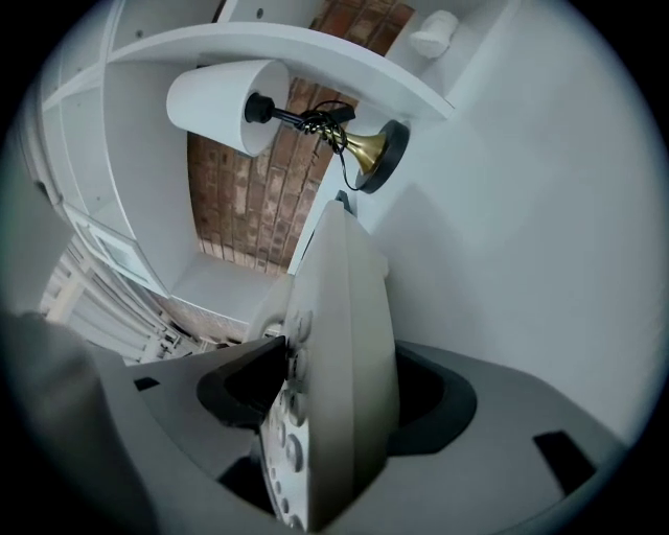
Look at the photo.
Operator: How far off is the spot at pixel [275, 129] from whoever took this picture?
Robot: 23.7 cm.
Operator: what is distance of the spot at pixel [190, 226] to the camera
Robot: Roughly 48.0 cm.
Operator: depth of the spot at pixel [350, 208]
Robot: It's about 32.7 cm away.
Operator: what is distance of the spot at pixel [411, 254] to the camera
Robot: Roughly 14.1 cm.
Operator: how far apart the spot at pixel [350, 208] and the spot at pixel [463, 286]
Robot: They're about 28.0 cm apart.
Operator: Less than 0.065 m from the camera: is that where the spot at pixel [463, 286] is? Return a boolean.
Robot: False
